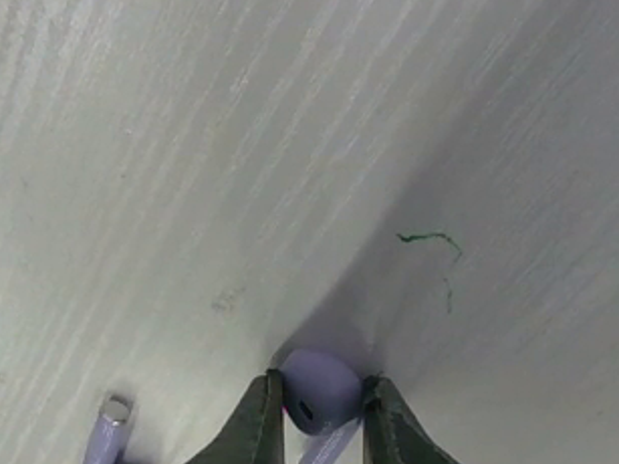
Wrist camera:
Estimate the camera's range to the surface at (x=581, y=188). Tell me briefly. 0.123 meters.
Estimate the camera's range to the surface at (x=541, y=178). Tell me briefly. 0.123 meters.
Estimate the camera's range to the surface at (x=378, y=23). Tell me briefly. 0.114 meters.
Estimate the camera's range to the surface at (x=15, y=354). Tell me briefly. 0.154 meters.
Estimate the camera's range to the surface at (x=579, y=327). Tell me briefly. 0.136 meters.
